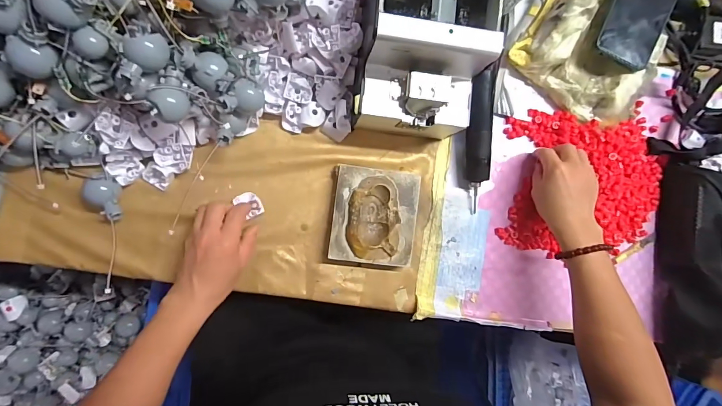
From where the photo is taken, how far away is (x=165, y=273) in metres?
0.441

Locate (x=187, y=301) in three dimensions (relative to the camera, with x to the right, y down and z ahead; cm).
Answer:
(-18.0, 10.2, 37.7)

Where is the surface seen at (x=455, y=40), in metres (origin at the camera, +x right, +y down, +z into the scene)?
(0.090, -0.154, 0.346)

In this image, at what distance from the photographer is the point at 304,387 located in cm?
30.9

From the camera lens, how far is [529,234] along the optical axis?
503 mm

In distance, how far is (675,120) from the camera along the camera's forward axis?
55.3cm

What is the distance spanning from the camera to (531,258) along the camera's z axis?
51.7 cm

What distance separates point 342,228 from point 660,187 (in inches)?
18.99

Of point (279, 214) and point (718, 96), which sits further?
point (718, 96)

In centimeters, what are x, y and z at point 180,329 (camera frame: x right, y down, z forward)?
(-18.5, 12.9, 37.4)

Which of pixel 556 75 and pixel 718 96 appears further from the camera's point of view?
pixel 718 96

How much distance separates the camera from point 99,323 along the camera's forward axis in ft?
1.967

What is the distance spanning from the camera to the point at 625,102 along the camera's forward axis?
50.1 centimetres

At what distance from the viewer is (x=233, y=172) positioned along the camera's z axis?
1.485 ft

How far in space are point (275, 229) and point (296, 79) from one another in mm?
188

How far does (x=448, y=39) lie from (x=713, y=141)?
0.467 meters

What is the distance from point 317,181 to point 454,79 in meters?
0.204

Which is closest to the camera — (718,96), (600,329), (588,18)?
(600,329)

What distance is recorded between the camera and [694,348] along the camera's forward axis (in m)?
0.511

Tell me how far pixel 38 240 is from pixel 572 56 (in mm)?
709

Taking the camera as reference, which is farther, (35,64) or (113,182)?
(113,182)

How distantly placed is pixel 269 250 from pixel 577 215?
37.2cm

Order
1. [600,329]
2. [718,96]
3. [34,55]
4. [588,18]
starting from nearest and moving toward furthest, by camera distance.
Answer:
[34,55] < [600,329] < [588,18] < [718,96]
